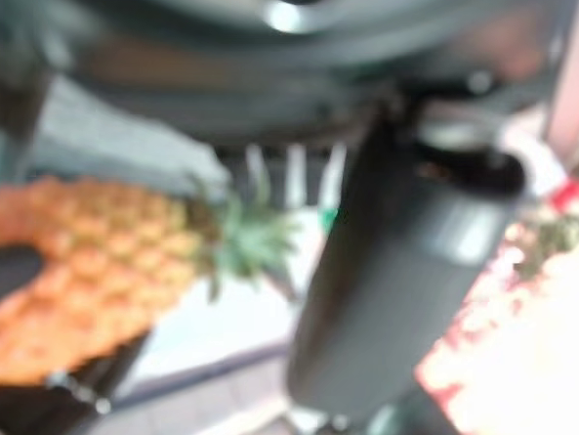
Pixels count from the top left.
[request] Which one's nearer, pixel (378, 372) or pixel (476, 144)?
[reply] pixel (476, 144)
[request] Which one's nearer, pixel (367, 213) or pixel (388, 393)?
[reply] pixel (367, 213)
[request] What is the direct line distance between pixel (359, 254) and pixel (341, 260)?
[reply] 0.3 in
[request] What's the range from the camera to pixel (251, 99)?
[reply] 2.1 in
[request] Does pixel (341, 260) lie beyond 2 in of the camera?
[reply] yes
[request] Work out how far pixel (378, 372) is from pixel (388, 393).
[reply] 0.5 in
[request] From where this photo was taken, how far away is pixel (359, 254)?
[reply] 2.5 in
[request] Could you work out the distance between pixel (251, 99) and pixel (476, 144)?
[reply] 1.6 in
